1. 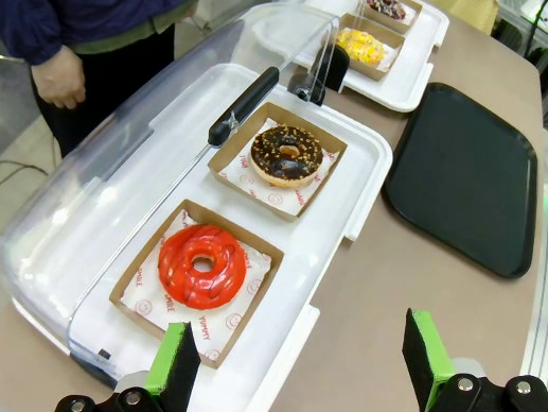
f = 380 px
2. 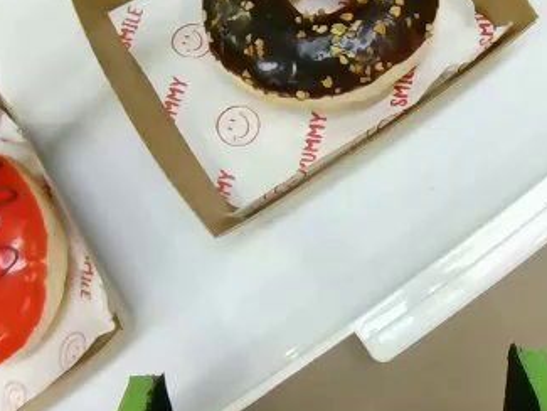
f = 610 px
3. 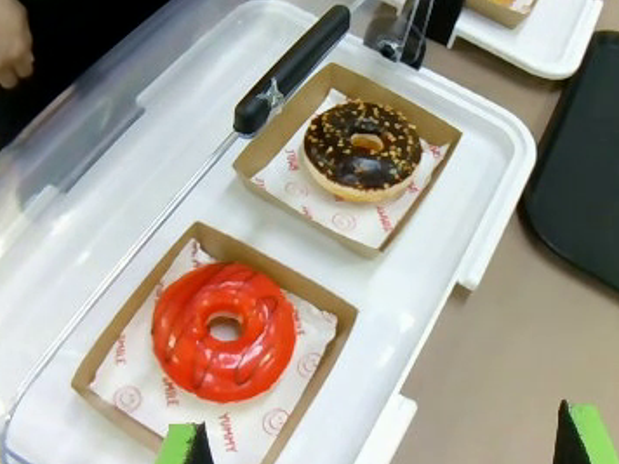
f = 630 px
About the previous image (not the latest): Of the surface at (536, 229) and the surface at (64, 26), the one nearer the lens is the surface at (536, 229).
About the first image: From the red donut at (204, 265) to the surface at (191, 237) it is 3 cm.
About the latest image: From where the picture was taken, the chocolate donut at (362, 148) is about 49 cm away.
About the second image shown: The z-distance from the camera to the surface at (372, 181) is 24 cm.
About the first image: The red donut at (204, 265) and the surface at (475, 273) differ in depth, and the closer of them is the red donut at (204, 265).
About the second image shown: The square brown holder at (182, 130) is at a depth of 25 cm.
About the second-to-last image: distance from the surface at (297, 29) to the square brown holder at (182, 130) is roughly 7 cm
